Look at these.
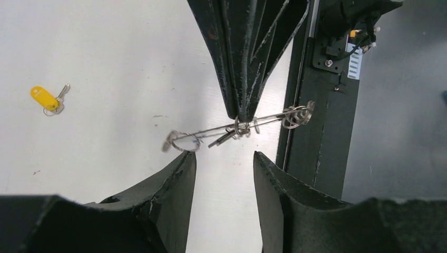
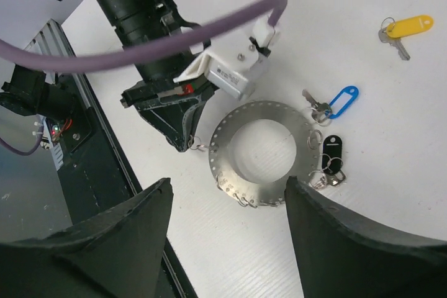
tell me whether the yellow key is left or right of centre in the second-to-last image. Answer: left
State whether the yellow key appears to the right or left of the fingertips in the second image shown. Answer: right
